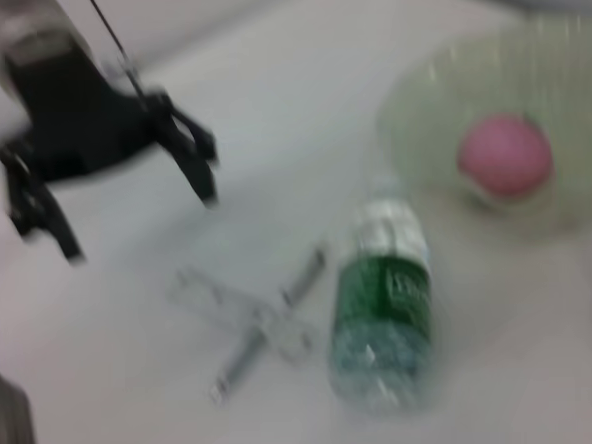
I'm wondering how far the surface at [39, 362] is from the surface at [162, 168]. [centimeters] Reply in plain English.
About 23 centimeters apart.
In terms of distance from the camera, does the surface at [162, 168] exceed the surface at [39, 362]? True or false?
True.
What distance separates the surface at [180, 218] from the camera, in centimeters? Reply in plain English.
Roughly 56 centimeters.
